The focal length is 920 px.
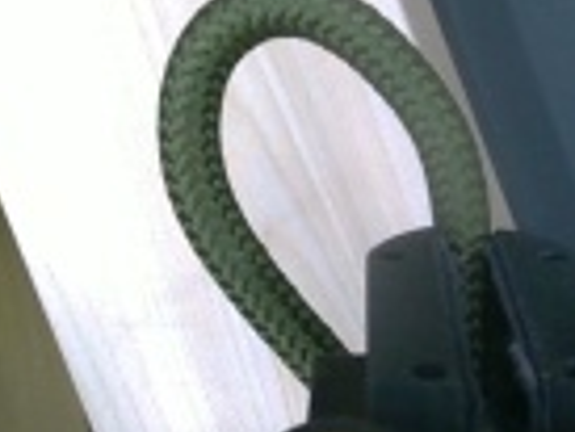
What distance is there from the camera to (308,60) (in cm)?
24.3

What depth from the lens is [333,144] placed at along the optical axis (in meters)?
0.24

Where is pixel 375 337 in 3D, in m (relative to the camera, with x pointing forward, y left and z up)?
(0.084, -0.008, -0.011)

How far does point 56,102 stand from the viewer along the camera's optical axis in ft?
0.85

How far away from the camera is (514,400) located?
0.285 feet

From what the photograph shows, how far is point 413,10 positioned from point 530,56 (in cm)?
3.3

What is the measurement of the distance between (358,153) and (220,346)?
6.6cm

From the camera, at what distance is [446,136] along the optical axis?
104 millimetres

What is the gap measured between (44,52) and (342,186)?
8.9cm

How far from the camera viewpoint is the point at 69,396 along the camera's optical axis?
33.6cm

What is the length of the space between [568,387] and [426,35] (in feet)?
0.57

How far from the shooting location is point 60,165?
26.0 centimetres

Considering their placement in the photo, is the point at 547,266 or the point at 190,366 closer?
the point at 547,266

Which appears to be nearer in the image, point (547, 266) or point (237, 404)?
point (547, 266)

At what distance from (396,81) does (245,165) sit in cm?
15.0

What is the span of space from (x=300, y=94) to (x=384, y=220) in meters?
0.04

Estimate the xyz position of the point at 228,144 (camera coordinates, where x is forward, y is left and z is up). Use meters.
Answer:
(0.250, 0.015, 0.019)

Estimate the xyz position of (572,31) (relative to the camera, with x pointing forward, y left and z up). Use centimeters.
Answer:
(22.6, -7.2, 4.7)

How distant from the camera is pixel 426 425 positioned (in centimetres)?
7.7

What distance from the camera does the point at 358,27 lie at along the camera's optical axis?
98 millimetres
